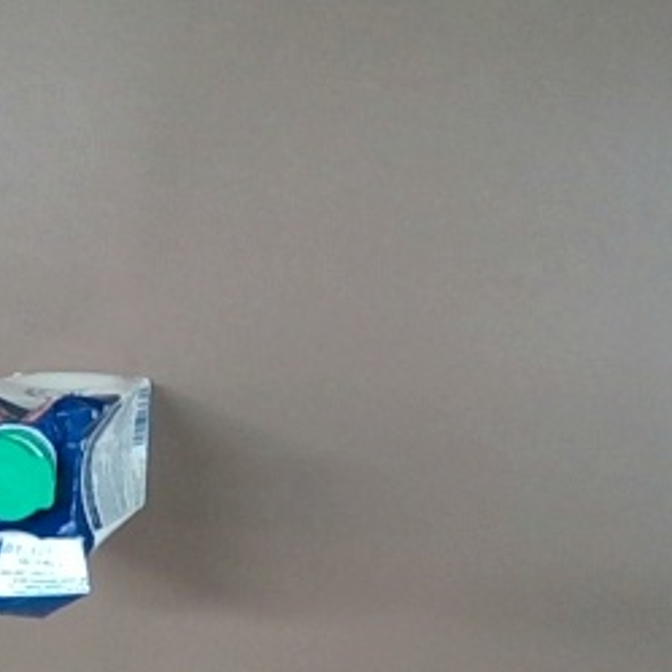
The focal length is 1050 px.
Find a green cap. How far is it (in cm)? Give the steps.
Pixel: (12, 465)
Edges: (10, 425), (10, 522)
Size in pixels = 522 - 425 = 97 px
Actual size ≈ 3.4 cm
Distance = focal length × actual size / size in pixels = 1050 × 3.4 / 97 = 36.8 cm
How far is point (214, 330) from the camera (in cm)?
56.1
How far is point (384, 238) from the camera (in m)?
0.553
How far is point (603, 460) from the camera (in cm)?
56.7
